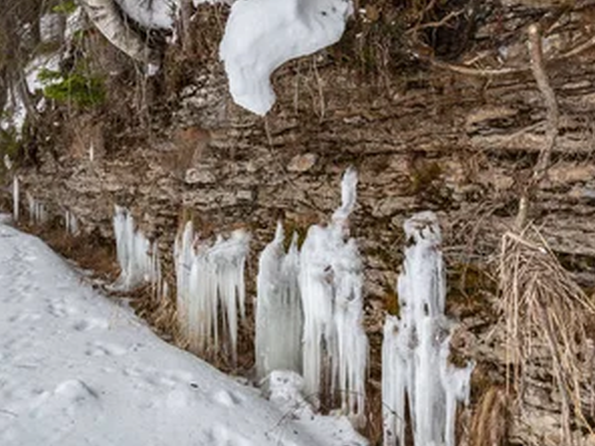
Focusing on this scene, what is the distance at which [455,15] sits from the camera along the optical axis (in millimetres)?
2829

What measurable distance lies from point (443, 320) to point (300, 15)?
6.43 feet

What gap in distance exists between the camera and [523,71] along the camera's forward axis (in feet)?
8.82

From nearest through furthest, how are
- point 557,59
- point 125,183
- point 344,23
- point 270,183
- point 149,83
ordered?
point 557,59 → point 344,23 → point 270,183 → point 149,83 → point 125,183

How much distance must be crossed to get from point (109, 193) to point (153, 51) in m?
2.21

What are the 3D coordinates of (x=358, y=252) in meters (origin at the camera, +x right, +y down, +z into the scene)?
(0.36, 0.17, 3.39)

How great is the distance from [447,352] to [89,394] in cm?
205

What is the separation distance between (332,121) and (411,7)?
0.87m

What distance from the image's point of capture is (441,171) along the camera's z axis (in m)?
3.04

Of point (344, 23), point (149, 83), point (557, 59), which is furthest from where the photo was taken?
point (149, 83)

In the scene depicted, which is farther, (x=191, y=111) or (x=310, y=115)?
(x=191, y=111)

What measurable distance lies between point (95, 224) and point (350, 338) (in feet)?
15.6

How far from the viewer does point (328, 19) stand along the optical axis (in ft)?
10.2

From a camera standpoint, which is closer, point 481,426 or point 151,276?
point 481,426

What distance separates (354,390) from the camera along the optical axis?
11.2ft

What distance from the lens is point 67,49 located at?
5844mm

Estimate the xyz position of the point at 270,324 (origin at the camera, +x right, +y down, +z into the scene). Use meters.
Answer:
(-0.23, 0.71, 3.76)

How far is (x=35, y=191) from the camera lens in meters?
8.54

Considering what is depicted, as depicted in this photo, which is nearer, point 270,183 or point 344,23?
point 344,23

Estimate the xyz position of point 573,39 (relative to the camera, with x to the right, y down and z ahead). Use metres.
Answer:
(1.26, -0.87, 2.52)

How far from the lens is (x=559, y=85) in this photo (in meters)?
2.59

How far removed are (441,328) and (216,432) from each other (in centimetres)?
138

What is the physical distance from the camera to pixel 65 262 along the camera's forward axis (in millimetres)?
6469
